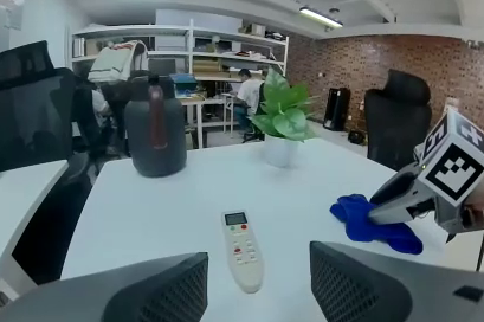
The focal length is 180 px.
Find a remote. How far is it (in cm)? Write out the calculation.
Position in the image: (242, 250)
Opposite edges: (227, 255), (259, 249)
Span in the image = √((259 - 227)² + (255 - 249)²) = 33 px
True span ≈ 4.2 cm
Distance from the camera = focal length × true span / span in the image = 180 × 4.2 / 33 = 22.9 cm
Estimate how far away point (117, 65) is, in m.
0.889
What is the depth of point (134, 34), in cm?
227.9
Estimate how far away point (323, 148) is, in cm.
65.5
